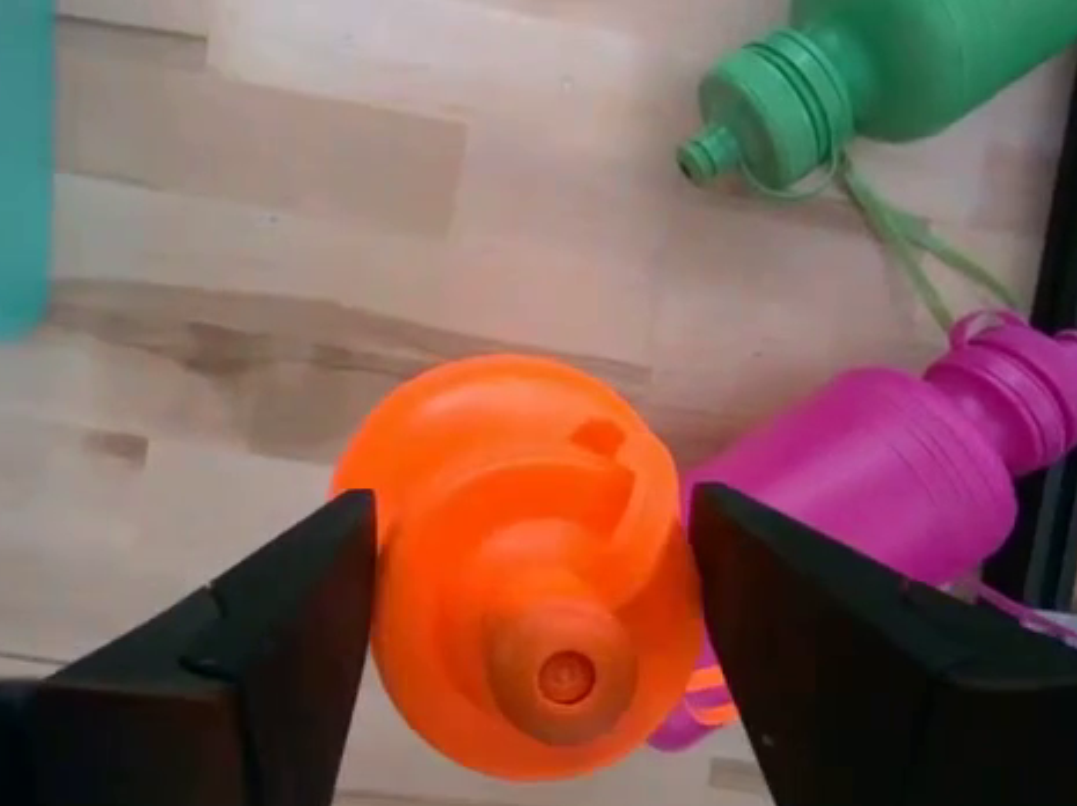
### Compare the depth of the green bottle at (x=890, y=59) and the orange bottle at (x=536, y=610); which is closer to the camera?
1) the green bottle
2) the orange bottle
2) the orange bottle

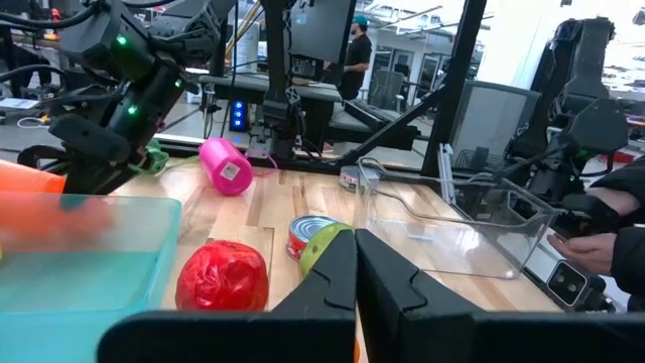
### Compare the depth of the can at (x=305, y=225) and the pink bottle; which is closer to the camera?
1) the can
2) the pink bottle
1) the can

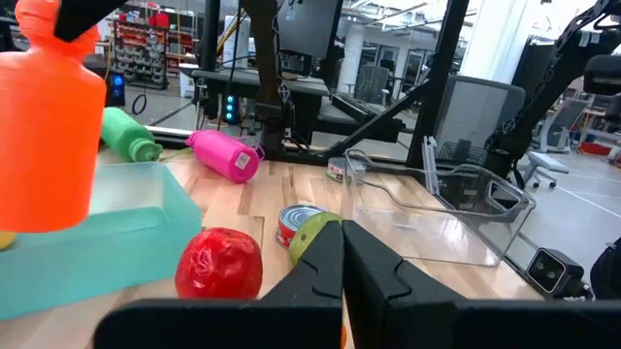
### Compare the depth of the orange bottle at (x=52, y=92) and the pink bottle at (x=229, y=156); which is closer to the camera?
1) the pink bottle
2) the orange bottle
2) the orange bottle

